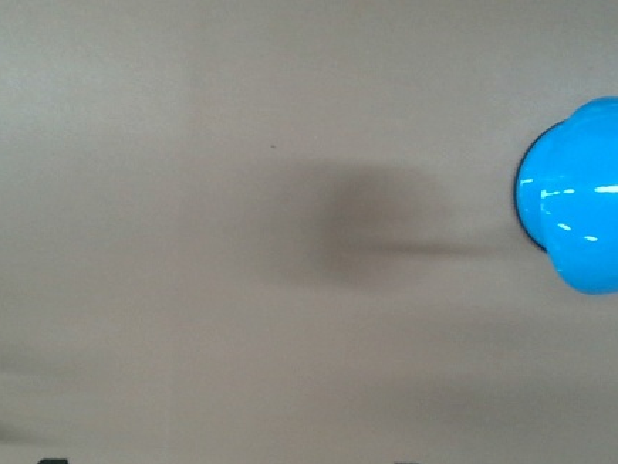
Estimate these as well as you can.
Q1. If I'm looking through this camera, how far away is the spot at (108, 424)?
(a) 0.264 m (b) 0.561 m
A1. (b)

Q2. Depth estimate for the spot at (541, 142), please.
(a) 0.552 m (b) 1.038 m (c) 0.294 m (d) 1.949 m
A2. (a)

Q3. Please estimate how far the spot at (183, 24) lies from the spot at (284, 450).
(a) 0.252 m (b) 0.783 m (c) 0.444 m
A3. (c)

Q4. How far back from the lens is the spot at (284, 450)?
(a) 0.397 m (b) 0.575 m (c) 0.274 m (d) 0.189 m
A4. (b)

Q5. what is distance of the spot at (183, 24) to the camera
(a) 3.065 m (b) 0.952 m (c) 1.708 m (d) 0.530 m
A5. (d)

Q6. Find the distance between the spot at (561, 363) and the camera.
(a) 0.585 m (b) 0.382 m (c) 0.894 m
A6. (a)

